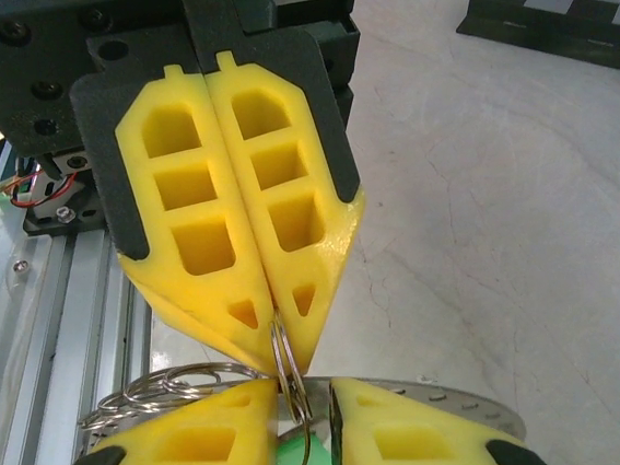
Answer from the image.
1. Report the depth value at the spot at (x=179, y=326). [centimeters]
The camera is 8.5 cm from the spot at (x=179, y=326).
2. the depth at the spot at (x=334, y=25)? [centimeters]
12.9 cm.
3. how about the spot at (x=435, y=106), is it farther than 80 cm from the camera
No
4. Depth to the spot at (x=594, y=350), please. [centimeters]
26.0 cm from the camera.
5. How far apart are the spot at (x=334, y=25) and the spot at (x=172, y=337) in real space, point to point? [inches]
It comes to 8.5 in.
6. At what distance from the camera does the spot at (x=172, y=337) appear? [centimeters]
27.3 cm.
